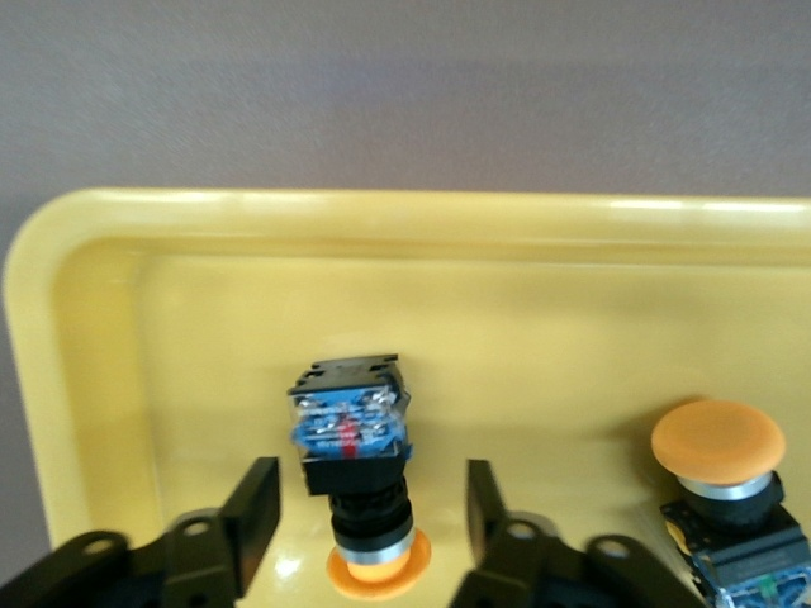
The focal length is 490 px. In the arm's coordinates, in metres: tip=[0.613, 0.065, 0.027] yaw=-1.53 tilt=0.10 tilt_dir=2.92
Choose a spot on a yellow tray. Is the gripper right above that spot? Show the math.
Yellow tray: pixel (507, 290)
Going straight down, the gripper lands at: (376, 484)
Offset right in the image ≈ 0.045 m
Offset up in the image ≈ 0.060 m
Image right, in the arm's axes = (cos(yaw), sin(yaw)) = (cos(-1.53), sin(-1.53)) = (0.041, -0.999)
Image up, in the arm's axes = (-sin(yaw), cos(yaw)) = (0.999, 0.041)
Move = offset right * image right + offset up * image up = 0.045 * (0.041, -0.999) + 0.060 * (0.999, 0.041) = (0.062, -0.042) m
New position = tip + move = (0.613, 0.065) + (0.062, -0.042) = (0.675, 0.023) m
Distance to move = sqrt(0.062^2 + (-0.042)^2) = 0.075 m
Lined up (within 0.02 m)? 0.075 >= 0.02, so no
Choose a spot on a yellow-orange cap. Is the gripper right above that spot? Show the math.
Yellow-orange cap: pixel (379, 578)
Going straight down, the gripper lands at: (376, 484)
Offset right in the image ≈ 0.000 m
Offset up in the image ≈ -0.035 m
Image right, in the arm's axes = (cos(yaw), sin(yaw)) = (cos(-1.53), sin(-1.53)) = (0.041, -0.999)
Image up, in the arm's axes = (-sin(yaw), cos(yaw)) = (0.999, 0.041)
Move = offset right * image right + offset up * image up = 0.000 * (0.041, -0.999) + (-0.035) * (0.999, 0.041) = (-0.035, -0.001) m
New position = tip + move = (0.613, 0.065) + (-0.035, -0.001) = (0.578, 0.064) m
Distance to move = sqrt((-0.035)^2 + (-0.001)^2) = 0.035 m
Lined up (within 0.02 m)? 0.035 >= 0.02, so no
